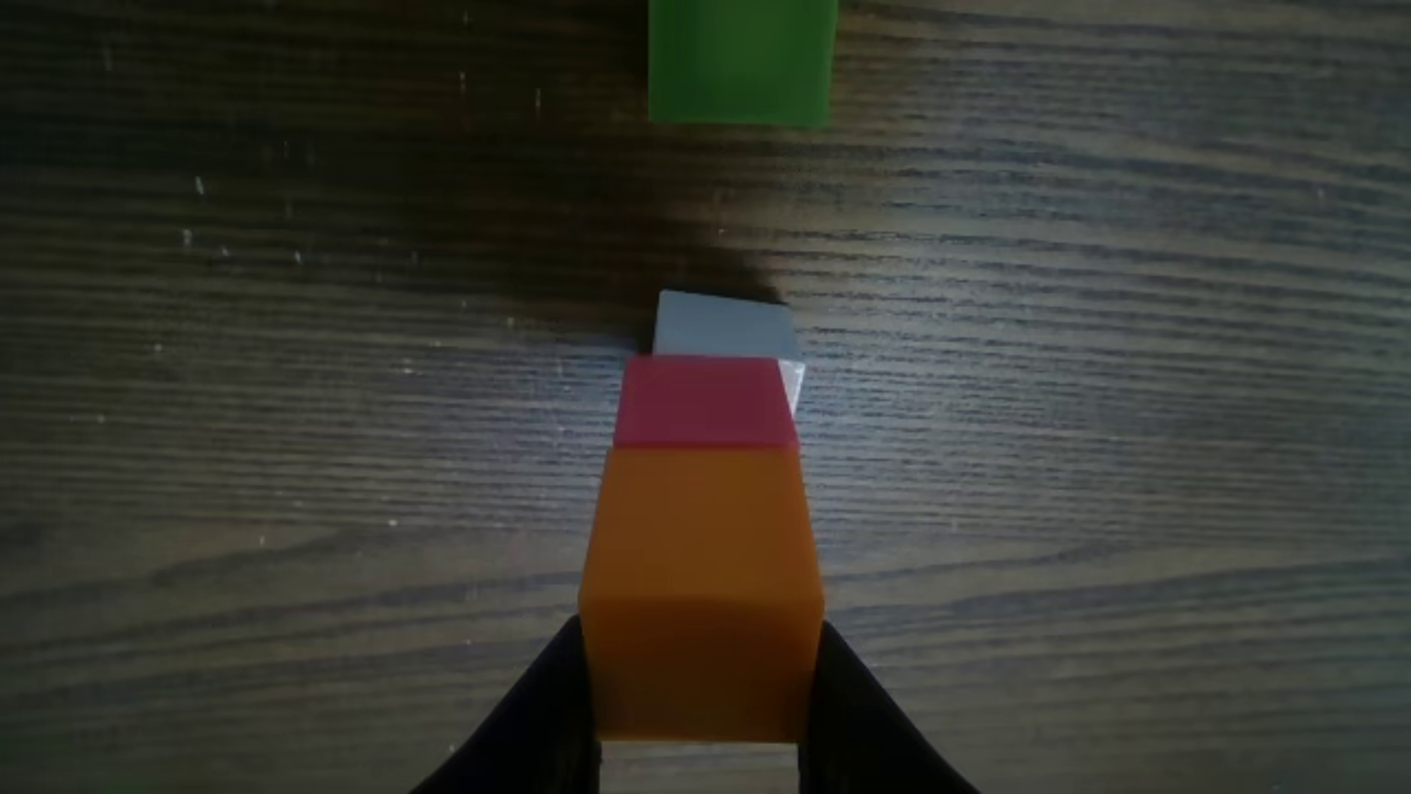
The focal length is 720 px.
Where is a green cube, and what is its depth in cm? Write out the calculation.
Pixel: (741, 51)
Endpoints: (651, 62), (830, 62)
Apparent size = 830 − 651 = 179 px
True size ≈ 2.4 cm
Distance from the camera = focal length × true size / apparent size = 720 × 2.4 / 179 = 9.7 cm
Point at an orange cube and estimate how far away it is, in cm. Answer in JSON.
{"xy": [702, 585], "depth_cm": 8.0}
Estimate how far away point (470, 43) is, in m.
0.120
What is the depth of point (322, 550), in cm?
17.1
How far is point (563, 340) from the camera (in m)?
0.146
